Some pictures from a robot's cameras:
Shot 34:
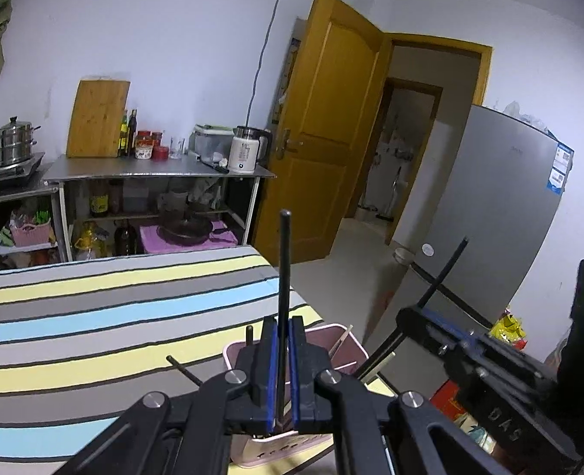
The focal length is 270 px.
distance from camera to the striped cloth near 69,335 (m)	0.285
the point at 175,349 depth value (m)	0.346
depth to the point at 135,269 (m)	0.479
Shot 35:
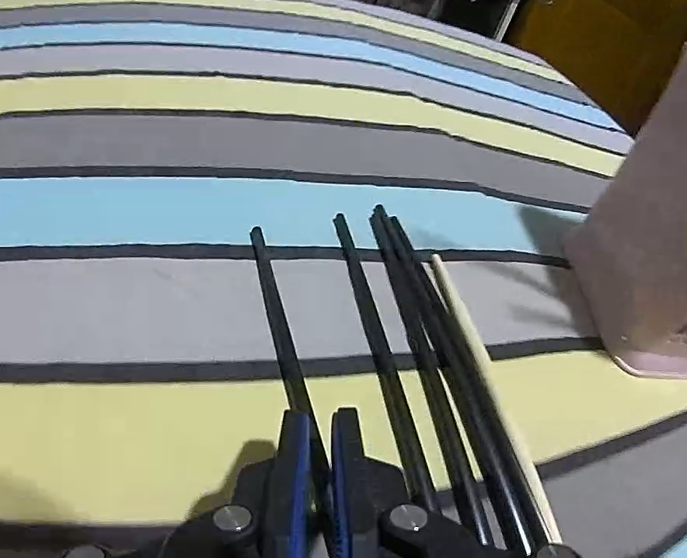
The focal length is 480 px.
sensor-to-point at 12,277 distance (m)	0.140
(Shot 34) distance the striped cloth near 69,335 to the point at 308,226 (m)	1.720
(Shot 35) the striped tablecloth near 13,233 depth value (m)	0.152
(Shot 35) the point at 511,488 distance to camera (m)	0.141
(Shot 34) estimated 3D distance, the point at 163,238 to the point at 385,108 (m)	2.986
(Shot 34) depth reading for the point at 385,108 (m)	2.945
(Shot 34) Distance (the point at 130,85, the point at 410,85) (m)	2.799
